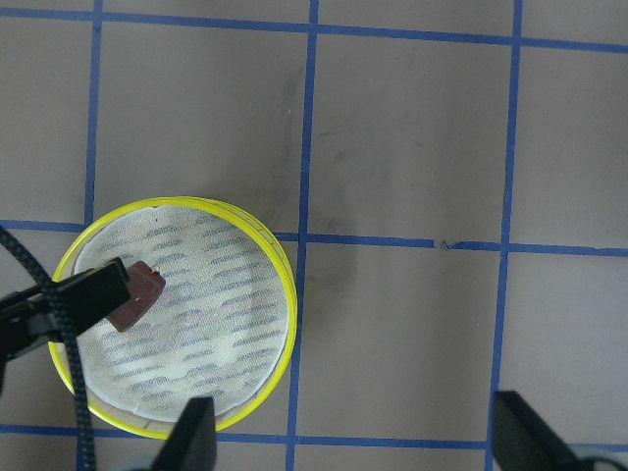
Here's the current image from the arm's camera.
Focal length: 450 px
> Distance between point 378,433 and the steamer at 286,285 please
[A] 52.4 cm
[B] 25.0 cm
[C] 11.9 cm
[B] 25.0 cm
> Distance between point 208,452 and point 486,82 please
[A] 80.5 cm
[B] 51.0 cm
[B] 51.0 cm
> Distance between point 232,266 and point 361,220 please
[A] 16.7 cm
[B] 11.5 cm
[A] 16.7 cm
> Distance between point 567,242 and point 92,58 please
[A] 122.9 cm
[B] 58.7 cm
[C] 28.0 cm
[B] 58.7 cm
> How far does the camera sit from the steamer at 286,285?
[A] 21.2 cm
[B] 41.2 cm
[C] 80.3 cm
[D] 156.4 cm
[B] 41.2 cm
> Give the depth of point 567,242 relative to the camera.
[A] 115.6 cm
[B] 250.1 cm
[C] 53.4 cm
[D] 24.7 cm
[C] 53.4 cm
